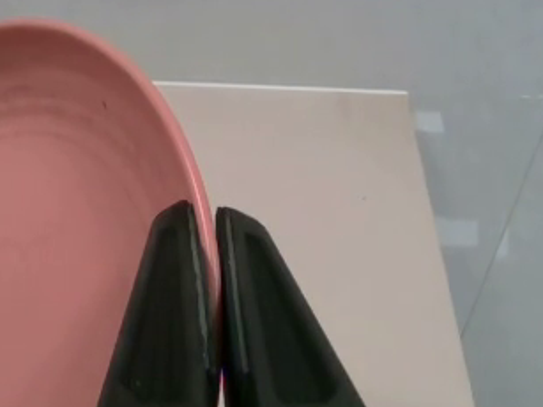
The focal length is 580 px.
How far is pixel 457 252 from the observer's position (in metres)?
0.793

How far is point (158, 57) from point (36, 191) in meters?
0.549

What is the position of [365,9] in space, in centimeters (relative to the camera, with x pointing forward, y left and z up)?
(63.8, -9.3, 20.0)

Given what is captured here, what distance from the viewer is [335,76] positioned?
681 millimetres

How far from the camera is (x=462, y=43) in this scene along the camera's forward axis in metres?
0.651

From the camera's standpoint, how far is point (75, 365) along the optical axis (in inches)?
5.68

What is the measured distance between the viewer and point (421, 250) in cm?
53.1

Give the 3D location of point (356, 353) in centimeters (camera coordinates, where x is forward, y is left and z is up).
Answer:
(43.2, -6.0, -11.0)

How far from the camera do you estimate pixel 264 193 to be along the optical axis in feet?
1.886

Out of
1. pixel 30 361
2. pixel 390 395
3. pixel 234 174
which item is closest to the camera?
pixel 30 361

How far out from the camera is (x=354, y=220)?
55.9 centimetres

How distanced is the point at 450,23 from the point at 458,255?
0.988 feet

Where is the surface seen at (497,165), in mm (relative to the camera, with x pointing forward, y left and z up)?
(723, -254, 42)

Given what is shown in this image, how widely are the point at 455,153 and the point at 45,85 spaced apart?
0.617 m

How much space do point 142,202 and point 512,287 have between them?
76.1 centimetres

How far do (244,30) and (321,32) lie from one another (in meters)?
0.082

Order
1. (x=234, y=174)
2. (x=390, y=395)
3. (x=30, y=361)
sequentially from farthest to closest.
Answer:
1. (x=234, y=174)
2. (x=390, y=395)
3. (x=30, y=361)

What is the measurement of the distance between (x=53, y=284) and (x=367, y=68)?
1.865 feet

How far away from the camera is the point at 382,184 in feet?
1.942

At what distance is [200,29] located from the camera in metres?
0.660

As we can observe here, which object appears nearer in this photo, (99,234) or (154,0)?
(99,234)

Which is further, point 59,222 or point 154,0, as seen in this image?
point 154,0

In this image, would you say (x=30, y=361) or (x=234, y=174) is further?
(x=234, y=174)
